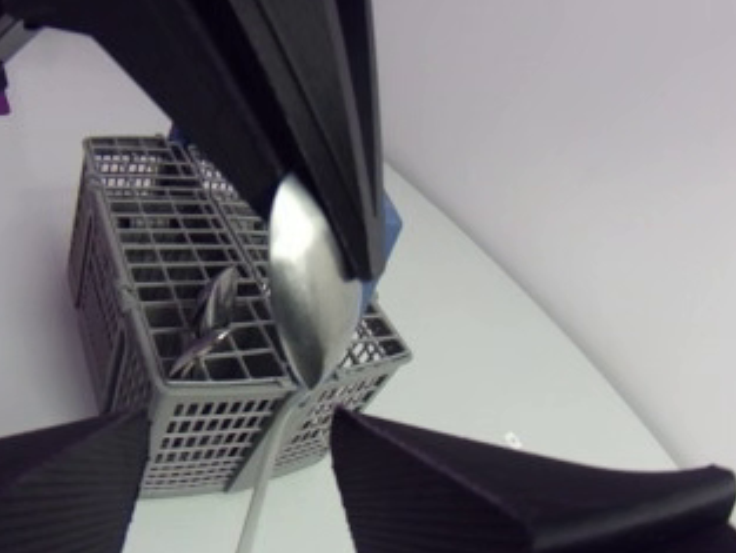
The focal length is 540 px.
What's the depth of the surface at 92,104 in this frame? Measure in mm.

519 mm

Quick one: depth of the surface at 29,325? Measure in mm.

323 mm

Which is closer to the camera if you compare the surface at 222,540 and the surface at 426,260?

the surface at 222,540

